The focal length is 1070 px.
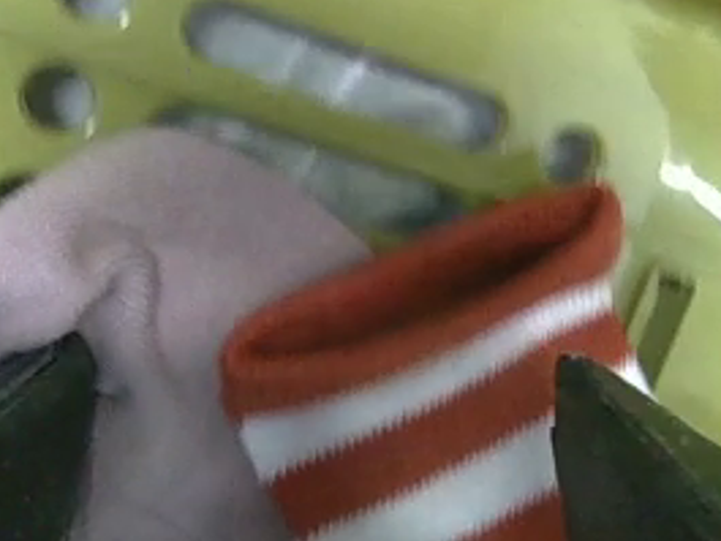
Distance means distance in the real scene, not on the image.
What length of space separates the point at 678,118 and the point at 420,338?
2.29 inches

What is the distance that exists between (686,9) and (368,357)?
7.3 centimetres

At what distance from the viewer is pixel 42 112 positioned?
14.5cm

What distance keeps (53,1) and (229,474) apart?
0.068 metres

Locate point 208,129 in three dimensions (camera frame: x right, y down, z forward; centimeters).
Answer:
(-2.2, -2.0, 15.1)

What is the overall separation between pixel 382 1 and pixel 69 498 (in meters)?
0.081

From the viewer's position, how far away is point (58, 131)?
14.5 cm

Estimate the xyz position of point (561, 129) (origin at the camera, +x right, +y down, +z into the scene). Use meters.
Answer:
(0.031, -0.022, 0.166)

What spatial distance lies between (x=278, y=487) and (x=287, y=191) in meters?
0.041

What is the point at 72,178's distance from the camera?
131mm

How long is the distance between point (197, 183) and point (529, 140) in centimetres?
5.4

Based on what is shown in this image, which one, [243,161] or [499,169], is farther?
[499,169]

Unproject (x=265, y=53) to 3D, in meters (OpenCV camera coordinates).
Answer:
(-0.014, -0.031, 0.151)

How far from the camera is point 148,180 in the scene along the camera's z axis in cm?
13.6

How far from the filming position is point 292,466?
0.484ft

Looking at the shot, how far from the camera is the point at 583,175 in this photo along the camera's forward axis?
17.0 cm

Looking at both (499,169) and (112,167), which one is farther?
(499,169)

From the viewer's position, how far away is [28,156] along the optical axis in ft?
0.471

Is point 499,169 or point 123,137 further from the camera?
point 499,169

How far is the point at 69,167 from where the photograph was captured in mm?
133

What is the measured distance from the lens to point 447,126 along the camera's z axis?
16.2 cm
